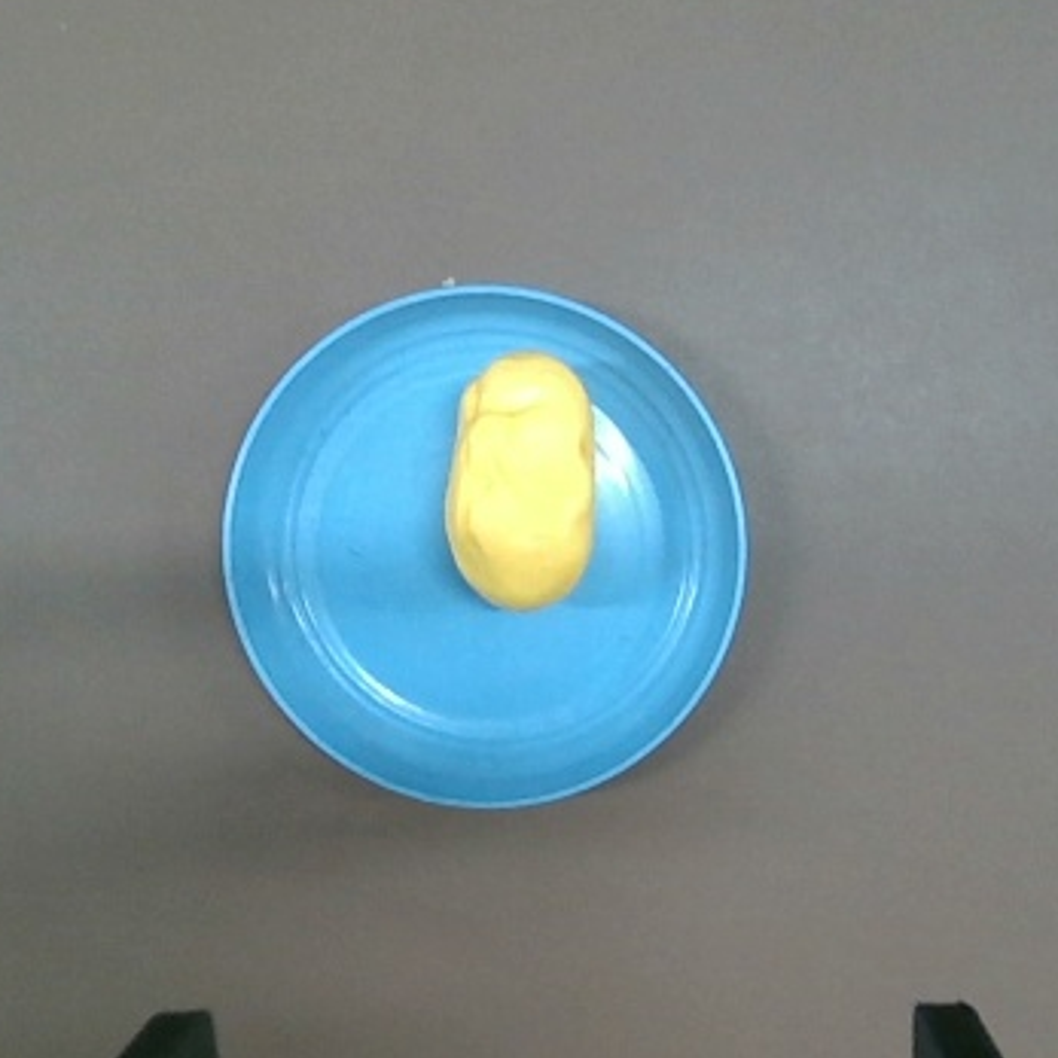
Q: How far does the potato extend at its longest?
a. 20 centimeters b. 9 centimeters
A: b
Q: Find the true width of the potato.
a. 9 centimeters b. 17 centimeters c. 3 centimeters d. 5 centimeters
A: d
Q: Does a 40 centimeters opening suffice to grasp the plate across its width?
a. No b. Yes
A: b
